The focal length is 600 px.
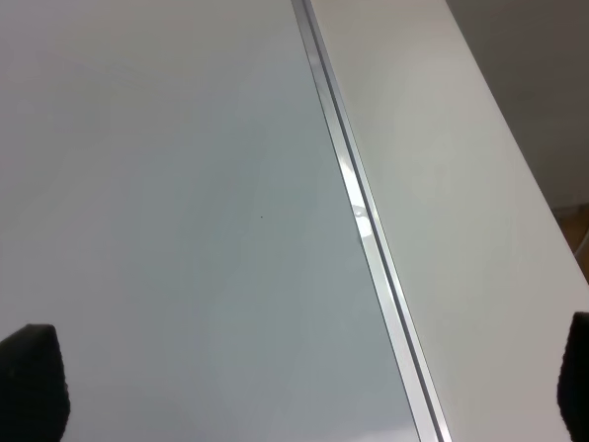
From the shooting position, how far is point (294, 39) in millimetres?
562

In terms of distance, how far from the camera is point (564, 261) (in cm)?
41.7

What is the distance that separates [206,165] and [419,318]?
198 millimetres

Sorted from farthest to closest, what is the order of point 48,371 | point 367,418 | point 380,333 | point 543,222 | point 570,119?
point 570,119 > point 543,222 > point 380,333 > point 367,418 > point 48,371

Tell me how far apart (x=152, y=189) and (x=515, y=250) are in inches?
10.38

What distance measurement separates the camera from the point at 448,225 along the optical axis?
432 millimetres

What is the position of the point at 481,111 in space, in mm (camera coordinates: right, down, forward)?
(157, -92, 505)

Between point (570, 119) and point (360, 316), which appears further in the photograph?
point (570, 119)

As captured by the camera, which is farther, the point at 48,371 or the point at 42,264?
the point at 42,264

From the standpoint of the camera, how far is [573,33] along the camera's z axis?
0.82m

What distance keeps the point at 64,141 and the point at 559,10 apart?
643mm

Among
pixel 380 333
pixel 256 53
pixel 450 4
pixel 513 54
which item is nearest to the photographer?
pixel 380 333

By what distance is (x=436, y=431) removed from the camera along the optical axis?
342mm

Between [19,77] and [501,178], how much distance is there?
1.327 feet

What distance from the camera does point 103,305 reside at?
0.39m

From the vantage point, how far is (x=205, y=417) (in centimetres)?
34.4

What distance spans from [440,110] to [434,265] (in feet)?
0.52

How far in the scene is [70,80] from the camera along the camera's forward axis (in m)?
0.52

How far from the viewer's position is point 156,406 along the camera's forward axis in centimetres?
34.7

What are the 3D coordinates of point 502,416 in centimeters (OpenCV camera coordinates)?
(12.0, 11.3, 34.8)

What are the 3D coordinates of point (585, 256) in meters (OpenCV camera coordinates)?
(0.621, 0.076, 1.288)

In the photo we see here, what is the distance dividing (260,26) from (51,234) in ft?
0.92

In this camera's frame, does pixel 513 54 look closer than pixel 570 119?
Yes
